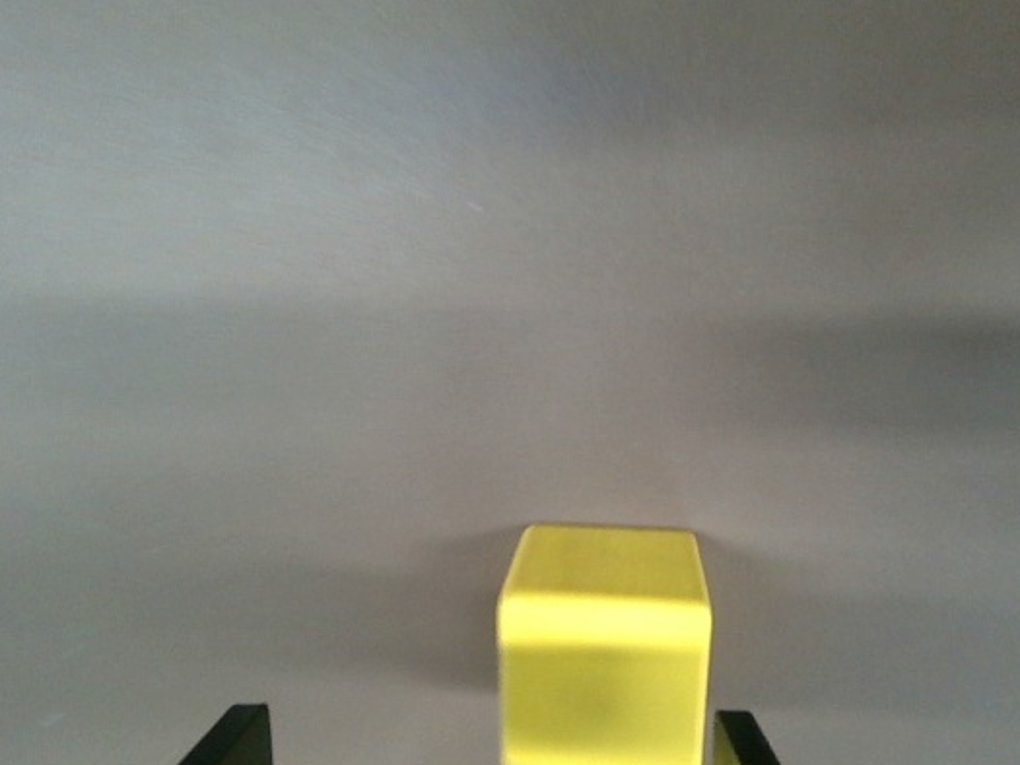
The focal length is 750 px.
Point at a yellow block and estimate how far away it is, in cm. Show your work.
Location: (603, 612)
Edges: (499, 647), (709, 661)
Span in the image = sqrt((709 - 499)**2 + (661 - 647)**2) = 210 px
Actual span ~ 5.0 cm
Depth = focal length * actual span / span in the image = 750 * 5.0 / 210 = 17.9 cm
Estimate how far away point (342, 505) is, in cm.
23.3
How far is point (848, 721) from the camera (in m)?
0.236
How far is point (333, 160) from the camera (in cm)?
20.5
